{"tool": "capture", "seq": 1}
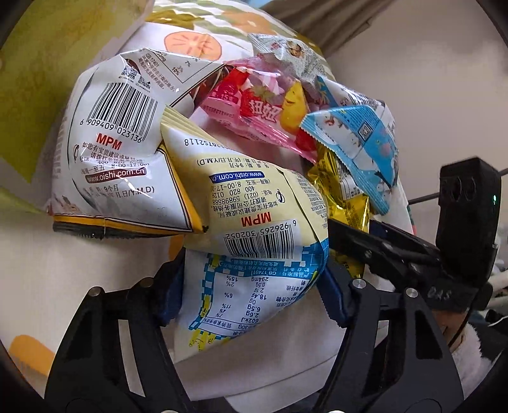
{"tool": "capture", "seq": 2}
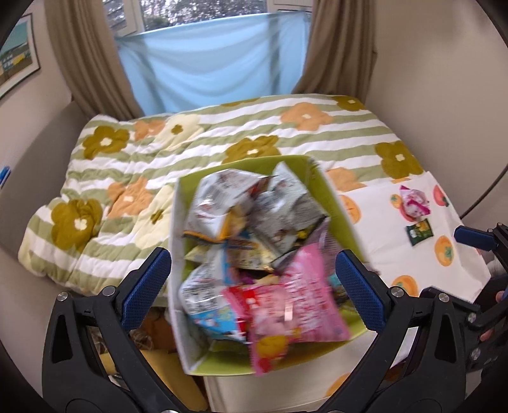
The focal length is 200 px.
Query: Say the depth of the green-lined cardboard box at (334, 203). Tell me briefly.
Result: It's about 29.2 cm away.
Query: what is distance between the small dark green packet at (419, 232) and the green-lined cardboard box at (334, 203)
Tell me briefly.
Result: My estimate is 28.4 cm.
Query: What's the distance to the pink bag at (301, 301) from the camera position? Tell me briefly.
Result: I'd say 16.5 cm.
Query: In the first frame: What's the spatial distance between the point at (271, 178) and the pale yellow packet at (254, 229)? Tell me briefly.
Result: It's about 2.2 cm.
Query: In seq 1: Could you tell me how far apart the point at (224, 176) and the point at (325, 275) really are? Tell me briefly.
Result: Roughly 6.6 cm in a straight line.
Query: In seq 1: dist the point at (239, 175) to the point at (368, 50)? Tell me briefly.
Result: They're about 126.1 cm apart.
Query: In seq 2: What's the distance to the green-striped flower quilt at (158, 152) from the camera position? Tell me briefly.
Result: 88.8 cm, roughly.
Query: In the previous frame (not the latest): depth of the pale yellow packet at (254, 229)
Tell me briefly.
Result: Maybe 7.7 cm.
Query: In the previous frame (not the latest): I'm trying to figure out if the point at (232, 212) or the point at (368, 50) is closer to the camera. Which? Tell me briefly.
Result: That would be the point at (232, 212).
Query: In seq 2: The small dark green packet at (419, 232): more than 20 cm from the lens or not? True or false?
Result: true
